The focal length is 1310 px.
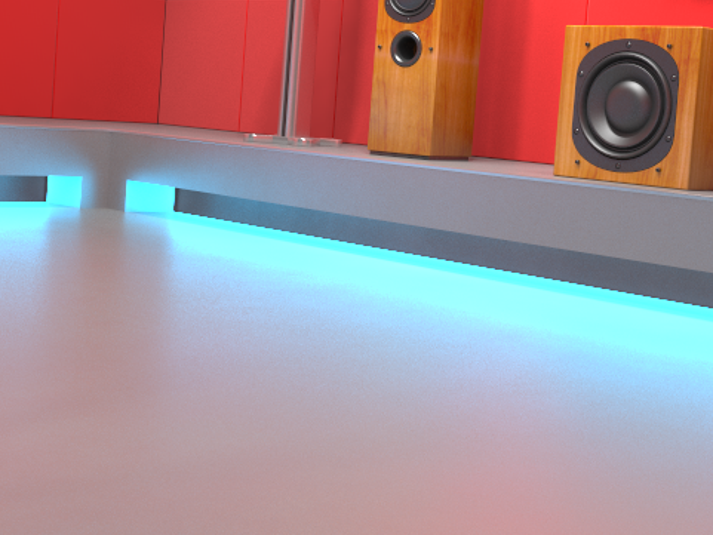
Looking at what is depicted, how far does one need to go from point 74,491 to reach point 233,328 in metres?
0.94

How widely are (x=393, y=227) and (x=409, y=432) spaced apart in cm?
199

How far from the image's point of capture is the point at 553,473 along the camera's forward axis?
4.80 ft

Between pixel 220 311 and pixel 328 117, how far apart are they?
229 cm

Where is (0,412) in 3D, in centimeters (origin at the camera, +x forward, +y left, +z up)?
(152, 41, -17)

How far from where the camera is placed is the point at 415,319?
243cm

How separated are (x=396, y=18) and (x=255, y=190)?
613mm

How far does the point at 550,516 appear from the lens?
1307 mm

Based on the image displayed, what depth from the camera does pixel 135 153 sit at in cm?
403

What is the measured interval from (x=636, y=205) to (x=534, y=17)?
50.6 inches

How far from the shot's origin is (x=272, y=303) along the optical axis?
2490mm

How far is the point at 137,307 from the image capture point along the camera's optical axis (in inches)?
91.2

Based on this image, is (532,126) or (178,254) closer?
(178,254)

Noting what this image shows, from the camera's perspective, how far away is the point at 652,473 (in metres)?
1.50

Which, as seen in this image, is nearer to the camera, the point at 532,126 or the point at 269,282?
the point at 269,282

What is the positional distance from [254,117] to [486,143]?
1.10 metres

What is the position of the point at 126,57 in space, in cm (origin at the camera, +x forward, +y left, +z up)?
(507, 90, 82)

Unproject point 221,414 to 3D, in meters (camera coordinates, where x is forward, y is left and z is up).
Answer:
(1.60, 0.16, -0.18)

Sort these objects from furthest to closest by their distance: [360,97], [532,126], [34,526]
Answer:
[360,97] > [532,126] > [34,526]

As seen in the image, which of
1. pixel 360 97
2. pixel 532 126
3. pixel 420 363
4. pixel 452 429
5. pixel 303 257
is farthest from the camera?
pixel 360 97

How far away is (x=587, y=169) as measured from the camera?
122 inches

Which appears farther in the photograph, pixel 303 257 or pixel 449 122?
pixel 449 122

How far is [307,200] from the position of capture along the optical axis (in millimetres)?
3499
